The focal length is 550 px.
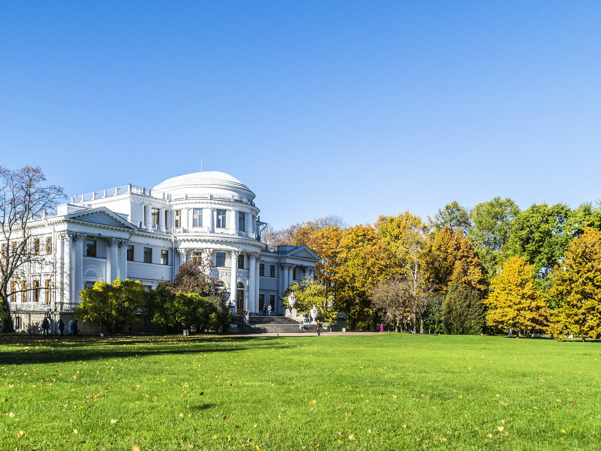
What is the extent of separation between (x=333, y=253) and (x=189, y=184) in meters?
18.8

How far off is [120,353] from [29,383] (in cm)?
949

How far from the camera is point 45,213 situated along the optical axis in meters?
48.3

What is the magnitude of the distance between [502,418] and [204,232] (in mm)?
50932

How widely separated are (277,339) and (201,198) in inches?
1051

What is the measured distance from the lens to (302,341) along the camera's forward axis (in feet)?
110

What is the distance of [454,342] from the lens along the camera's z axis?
33257mm

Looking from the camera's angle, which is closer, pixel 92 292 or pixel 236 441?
pixel 236 441

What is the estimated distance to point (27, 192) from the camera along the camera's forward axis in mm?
40750

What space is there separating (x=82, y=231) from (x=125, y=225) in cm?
436

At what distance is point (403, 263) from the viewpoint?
177ft

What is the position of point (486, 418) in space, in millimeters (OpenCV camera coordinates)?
(2990, 3106, 8857)

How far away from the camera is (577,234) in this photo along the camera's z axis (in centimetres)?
5479

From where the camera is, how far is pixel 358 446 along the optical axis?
7.16m

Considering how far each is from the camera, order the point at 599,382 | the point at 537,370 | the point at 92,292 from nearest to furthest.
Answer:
the point at 599,382, the point at 537,370, the point at 92,292

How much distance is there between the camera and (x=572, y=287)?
39873 millimetres

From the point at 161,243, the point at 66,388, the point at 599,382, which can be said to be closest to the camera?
the point at 66,388

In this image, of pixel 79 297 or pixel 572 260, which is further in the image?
pixel 79 297

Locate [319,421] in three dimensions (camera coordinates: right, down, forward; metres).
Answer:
(0.29, 3.00, 8.39)

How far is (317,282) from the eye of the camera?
197 ft

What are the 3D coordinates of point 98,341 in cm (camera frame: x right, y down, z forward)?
(-1136, 652, 3062)

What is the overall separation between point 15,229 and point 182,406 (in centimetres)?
4733

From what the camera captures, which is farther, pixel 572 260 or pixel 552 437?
pixel 572 260
